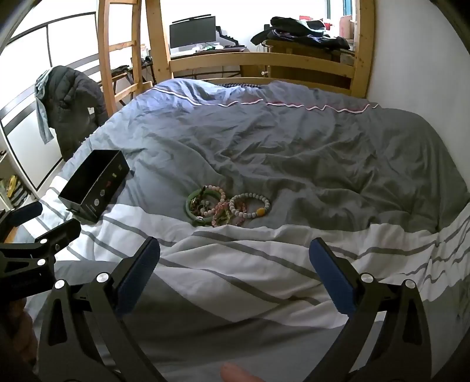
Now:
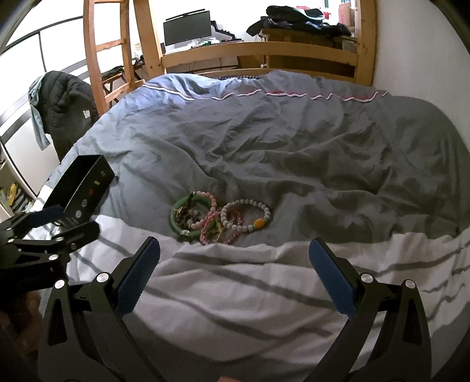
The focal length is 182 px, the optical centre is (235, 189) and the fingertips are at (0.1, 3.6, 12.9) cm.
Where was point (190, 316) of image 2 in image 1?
[209, 279]
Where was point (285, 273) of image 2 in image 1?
[282, 248]
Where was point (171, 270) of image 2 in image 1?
[191, 246]
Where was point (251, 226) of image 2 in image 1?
[254, 213]
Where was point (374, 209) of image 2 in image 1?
[355, 204]
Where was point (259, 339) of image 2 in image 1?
[262, 300]
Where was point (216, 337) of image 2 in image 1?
[230, 295]
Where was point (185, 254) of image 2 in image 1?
[202, 232]
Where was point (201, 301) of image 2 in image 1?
[216, 268]
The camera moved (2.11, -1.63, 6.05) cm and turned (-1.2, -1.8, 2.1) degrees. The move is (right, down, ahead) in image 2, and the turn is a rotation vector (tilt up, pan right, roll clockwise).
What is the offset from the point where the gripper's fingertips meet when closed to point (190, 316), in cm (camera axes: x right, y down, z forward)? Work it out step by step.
In image 1: (209, 279)
Lens distortion: too large to triangulate
Depth by eye ≈ 13.3 cm
Right of the camera ≈ -4.1 cm
Down from the camera ≈ 11.6 cm
From the fingertips = (right, down, depth) - fingertips = (-4.1, 11.6, 13.3) - (0.1, 3.6, 12.9) = (-4.2, 8.0, 0.4) cm
Is that point where the fingertips would close? no
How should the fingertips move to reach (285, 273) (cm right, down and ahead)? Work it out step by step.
In image 1: (282, 248)
Lens distortion: too large to triangulate
Depth by eye ≈ 17.4 cm
Right of the camera ≈ 5.4 cm
Down from the camera ≈ 9.0 cm
From the fingertips = (right, down, depth) - fingertips = (5.4, 9.0, 17.4) - (0.1, 3.6, 12.9) = (5.3, 5.4, 4.5) cm
Is that point where the fingertips would close? no
